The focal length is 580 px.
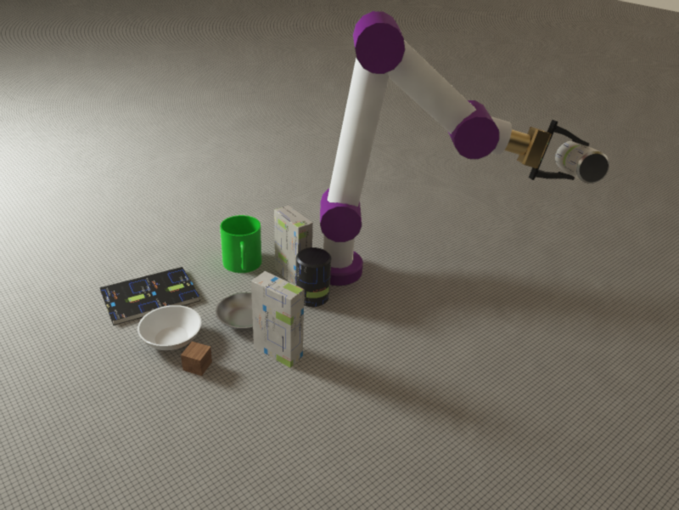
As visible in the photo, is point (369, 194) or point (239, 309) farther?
point (369, 194)

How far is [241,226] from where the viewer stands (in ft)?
4.50

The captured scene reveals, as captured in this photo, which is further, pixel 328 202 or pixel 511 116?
pixel 511 116

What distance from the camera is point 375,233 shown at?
1.51 metres

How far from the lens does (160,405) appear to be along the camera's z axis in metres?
1.00

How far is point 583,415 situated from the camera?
1034 mm

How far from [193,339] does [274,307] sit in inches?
7.62

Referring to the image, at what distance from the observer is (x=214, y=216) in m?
1.54

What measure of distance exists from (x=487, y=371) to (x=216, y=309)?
552mm

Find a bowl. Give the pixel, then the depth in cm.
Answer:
(169, 327), 116.5 cm

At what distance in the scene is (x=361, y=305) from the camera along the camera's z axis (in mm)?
1261

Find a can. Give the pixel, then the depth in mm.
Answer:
[582, 161], 1151 mm

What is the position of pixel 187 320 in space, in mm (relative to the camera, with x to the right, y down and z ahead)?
(-305, 132, 1168)

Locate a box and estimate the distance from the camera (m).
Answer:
[290, 240], 1.251 m

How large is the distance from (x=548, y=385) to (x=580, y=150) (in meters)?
0.48

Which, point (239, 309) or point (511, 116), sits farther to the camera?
point (511, 116)

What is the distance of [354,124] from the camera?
1.13m

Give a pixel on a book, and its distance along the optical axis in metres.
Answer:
[148,294], 1.236 metres

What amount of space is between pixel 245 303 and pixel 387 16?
63.4 cm

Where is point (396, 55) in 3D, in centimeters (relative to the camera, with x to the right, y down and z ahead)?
(10.2, -35.6, 104.0)

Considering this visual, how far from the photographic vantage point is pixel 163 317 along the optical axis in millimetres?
1168
